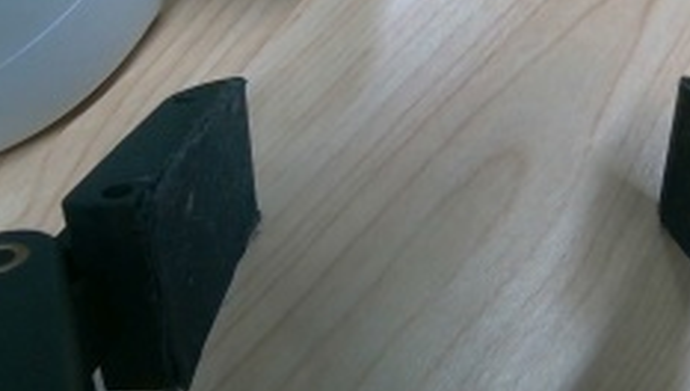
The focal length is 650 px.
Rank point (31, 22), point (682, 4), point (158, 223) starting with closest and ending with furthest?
point (158, 223) < point (31, 22) < point (682, 4)

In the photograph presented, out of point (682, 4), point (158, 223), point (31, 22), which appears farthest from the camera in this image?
point (682, 4)

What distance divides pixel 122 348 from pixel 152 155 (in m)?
0.021

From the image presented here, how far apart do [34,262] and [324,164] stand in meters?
0.052

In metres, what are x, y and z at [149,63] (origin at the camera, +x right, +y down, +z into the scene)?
(-0.035, -0.024, 0.120)

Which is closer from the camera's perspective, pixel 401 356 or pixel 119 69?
pixel 401 356

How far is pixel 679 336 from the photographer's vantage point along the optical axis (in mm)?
94

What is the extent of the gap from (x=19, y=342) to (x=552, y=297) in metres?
0.072

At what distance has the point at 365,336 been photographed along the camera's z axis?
0.099 m

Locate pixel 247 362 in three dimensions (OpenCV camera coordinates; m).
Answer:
(-0.014, 0.025, 0.100)

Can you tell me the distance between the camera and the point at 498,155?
0.107 m

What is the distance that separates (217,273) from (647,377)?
6.3 centimetres

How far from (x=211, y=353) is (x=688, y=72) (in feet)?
0.308

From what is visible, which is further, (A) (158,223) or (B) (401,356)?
(B) (401,356)

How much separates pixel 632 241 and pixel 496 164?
0.083 feet

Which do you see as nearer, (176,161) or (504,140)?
(176,161)

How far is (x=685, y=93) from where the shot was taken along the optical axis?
8.4 centimetres

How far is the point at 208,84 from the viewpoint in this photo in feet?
0.302

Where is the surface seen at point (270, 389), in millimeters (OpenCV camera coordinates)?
(-10, 28, 98)

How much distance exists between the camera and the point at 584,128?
10.7 centimetres

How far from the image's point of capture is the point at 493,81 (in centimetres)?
11.2

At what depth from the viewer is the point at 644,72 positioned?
110 mm

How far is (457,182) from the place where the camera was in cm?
10.7
